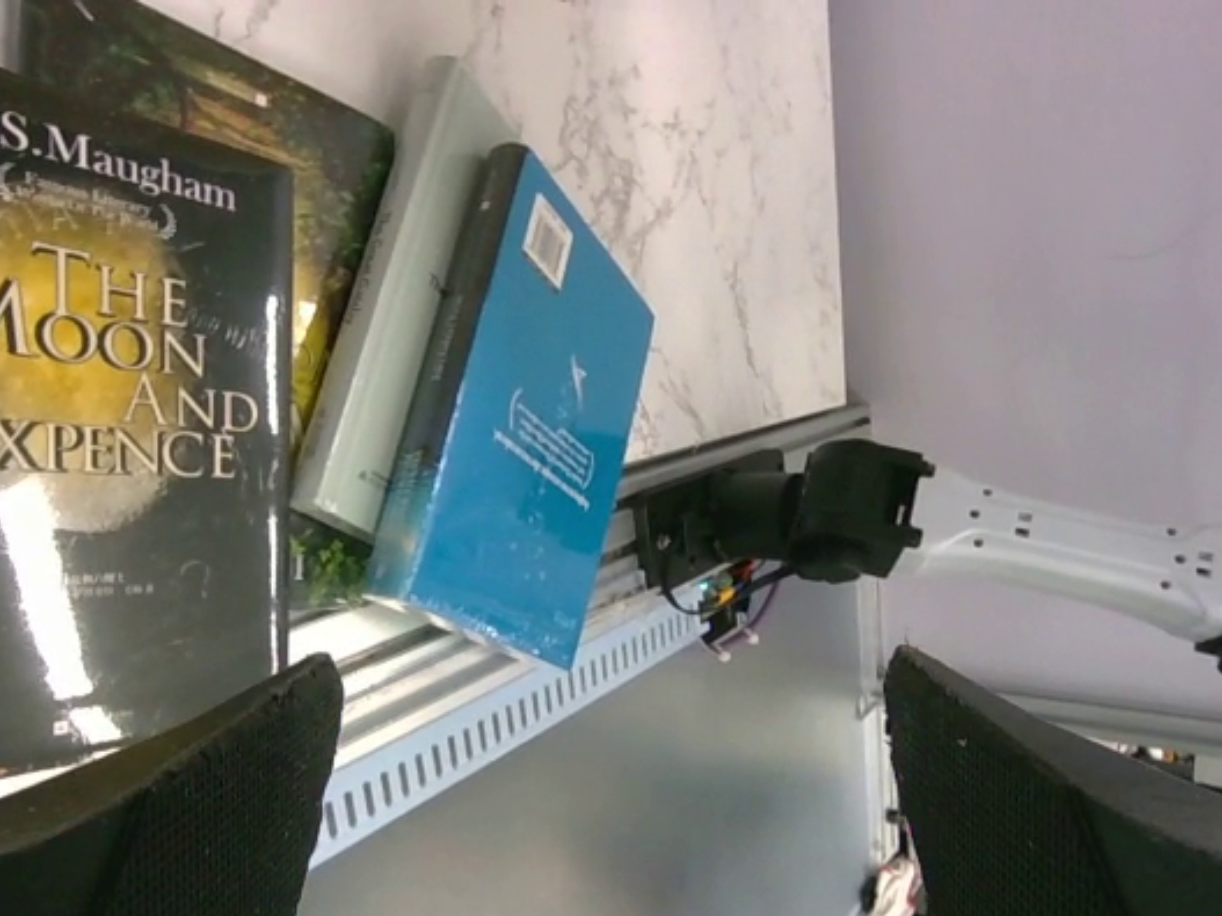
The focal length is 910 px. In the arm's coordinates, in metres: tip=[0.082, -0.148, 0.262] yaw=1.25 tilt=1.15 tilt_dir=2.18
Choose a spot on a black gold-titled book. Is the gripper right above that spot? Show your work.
Black gold-titled book: pixel (75, 272)
Spot straight below the gripper: (35, 596)
Gap right in the image ≈ 0.014 m
Gap up in the image ≈ 0.103 m
Image right, in the arm's axes = (cos(yaw), sin(yaw)) = (cos(1.25), sin(1.25)) = (0.315, 0.949)
Image up, in the arm's axes = (-sin(yaw), cos(yaw)) = (-0.949, 0.315)
Move = gap right * image right + gap up * image up = 0.014 * (0.315, 0.949) + 0.103 * (-0.949, 0.315) = (-0.093, 0.046) m
New position = tip + move = (0.082, -0.148) + (-0.093, 0.046) = (-0.011, -0.102) m
Length of the move = sqrt((-0.093)^2 + 0.046^2) = 0.104 m
Lined up (within 0.02 m)? 0.104 >= 0.02, so no
